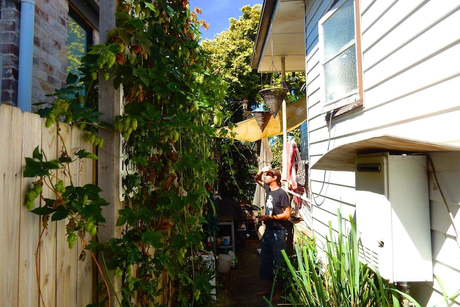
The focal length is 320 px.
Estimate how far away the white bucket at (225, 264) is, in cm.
567.6
